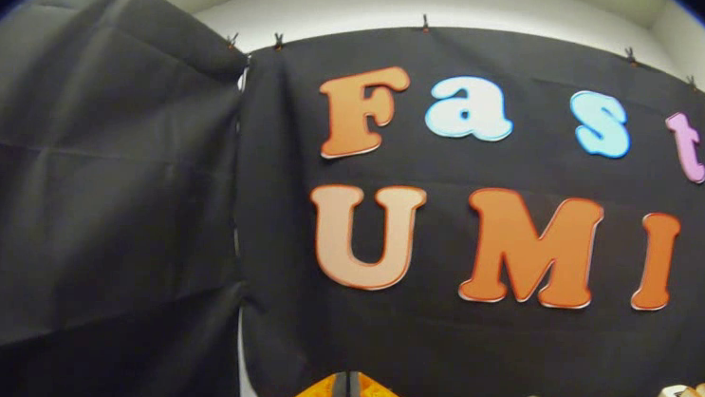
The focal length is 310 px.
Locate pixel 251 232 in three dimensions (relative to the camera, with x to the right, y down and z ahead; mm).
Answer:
(-363, 130, 1047)

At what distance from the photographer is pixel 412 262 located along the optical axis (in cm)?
79.2

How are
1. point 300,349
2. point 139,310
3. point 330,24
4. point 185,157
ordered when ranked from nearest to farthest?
point 139,310 → point 185,157 → point 300,349 → point 330,24

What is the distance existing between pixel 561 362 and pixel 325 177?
3.106 ft

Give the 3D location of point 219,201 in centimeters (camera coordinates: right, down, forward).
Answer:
(-45.9, -0.1, 98.6)

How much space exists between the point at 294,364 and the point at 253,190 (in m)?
0.76

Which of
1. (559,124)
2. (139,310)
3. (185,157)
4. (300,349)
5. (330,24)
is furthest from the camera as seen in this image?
(330,24)

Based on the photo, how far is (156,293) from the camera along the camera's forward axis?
2.171ft

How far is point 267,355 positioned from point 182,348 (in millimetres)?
374

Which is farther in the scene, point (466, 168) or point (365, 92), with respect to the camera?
point (365, 92)

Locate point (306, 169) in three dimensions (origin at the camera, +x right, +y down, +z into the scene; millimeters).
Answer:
(-153, -112, 1001)

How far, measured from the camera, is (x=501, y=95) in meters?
0.80

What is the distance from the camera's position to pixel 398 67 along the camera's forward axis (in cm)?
93.8

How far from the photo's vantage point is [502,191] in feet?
2.41

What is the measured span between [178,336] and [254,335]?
35.1 cm

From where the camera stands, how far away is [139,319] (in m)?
0.59

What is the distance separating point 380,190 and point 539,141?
0.50 m

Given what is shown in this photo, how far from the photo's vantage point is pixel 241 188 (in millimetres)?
1071

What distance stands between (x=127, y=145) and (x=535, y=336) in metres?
1.20

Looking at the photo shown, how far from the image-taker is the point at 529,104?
765 mm

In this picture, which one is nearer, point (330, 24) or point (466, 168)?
point (466, 168)

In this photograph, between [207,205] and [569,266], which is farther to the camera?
[207,205]

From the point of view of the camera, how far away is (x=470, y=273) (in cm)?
73.0
